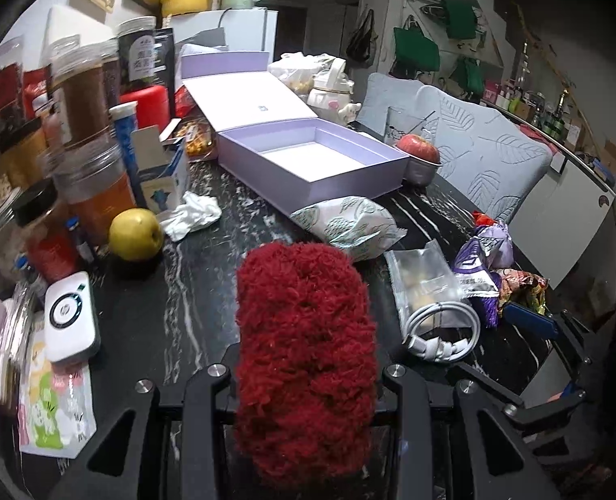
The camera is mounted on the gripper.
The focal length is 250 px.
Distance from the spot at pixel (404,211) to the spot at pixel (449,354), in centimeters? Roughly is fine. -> 22 centimeters
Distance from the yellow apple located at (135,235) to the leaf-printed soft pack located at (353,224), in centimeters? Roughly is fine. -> 19 centimeters
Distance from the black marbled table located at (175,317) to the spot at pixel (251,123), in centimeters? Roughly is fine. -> 34 centimeters
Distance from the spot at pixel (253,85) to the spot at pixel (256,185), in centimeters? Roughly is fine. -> 30 centimeters
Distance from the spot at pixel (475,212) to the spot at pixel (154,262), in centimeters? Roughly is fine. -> 45 centimeters
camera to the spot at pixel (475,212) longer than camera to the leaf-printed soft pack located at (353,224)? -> yes
